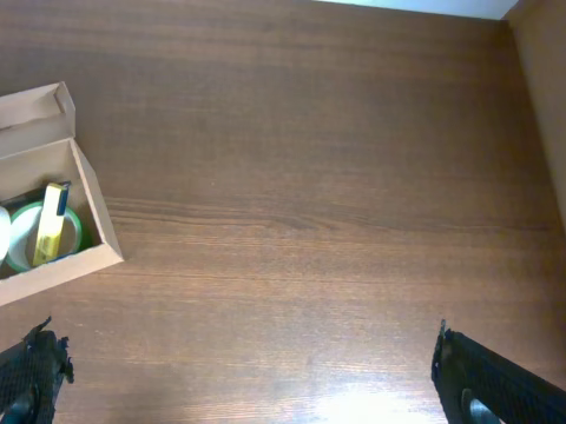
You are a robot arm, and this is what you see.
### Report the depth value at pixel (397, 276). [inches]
About 22 in from the camera.

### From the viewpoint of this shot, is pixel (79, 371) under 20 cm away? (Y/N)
N

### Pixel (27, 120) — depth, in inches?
It's 18 in away.

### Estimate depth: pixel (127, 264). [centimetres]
48 cm from the camera.

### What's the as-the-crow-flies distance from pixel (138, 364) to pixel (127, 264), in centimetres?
Straight line: 12 cm.

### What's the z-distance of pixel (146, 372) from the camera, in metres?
That's 0.45 m.

